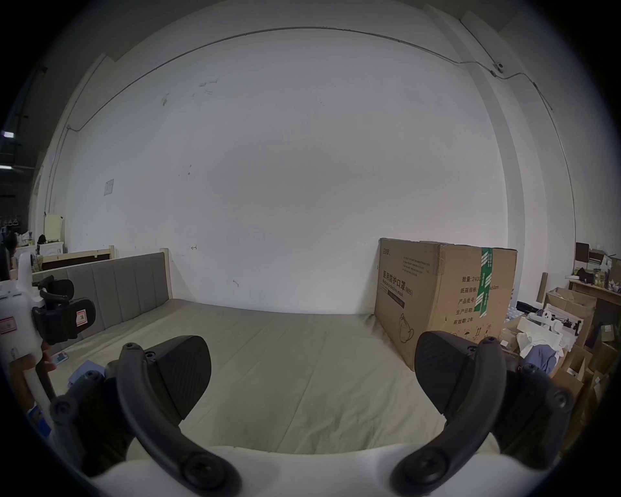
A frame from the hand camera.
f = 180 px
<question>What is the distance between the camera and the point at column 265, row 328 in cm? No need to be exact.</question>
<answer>89 cm</answer>
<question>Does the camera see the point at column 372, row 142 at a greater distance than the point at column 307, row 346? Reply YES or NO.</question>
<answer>YES</answer>
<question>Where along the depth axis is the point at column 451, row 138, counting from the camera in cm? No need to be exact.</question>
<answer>100 cm</answer>
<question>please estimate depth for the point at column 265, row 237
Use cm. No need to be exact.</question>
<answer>111 cm</answer>
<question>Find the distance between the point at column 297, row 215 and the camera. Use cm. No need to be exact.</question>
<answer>110 cm</answer>
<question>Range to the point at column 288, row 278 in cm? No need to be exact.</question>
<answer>113 cm</answer>
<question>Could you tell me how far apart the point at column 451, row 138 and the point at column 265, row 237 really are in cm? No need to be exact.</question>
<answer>162 cm</answer>
